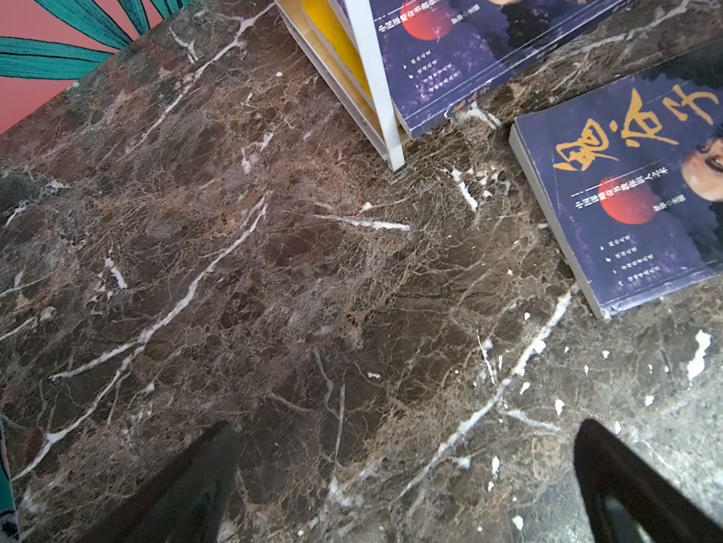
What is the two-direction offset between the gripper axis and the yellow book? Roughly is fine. Left: 7cm / up: 12cm
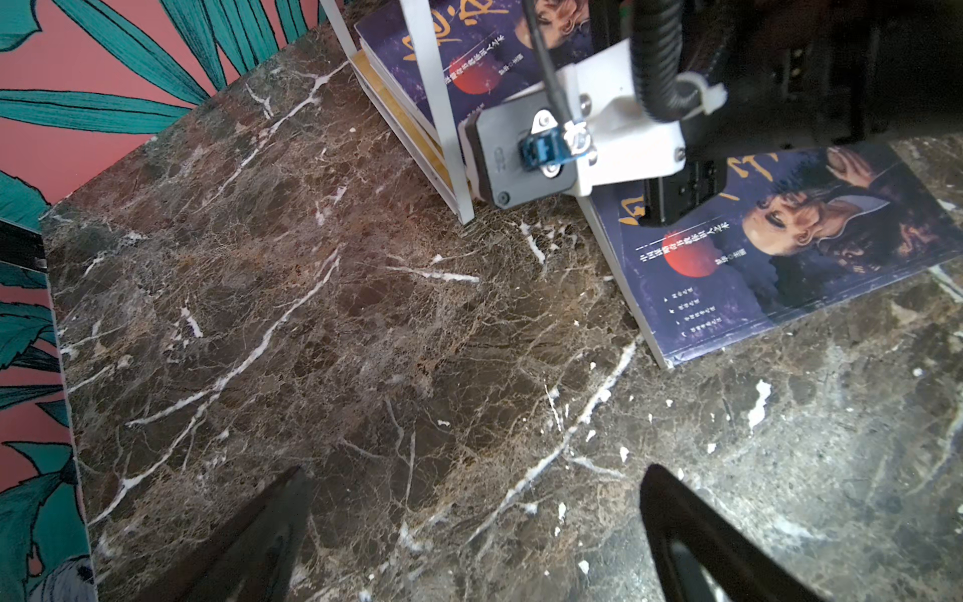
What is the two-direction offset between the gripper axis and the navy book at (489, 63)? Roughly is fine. Right: 1cm / up: 12cm
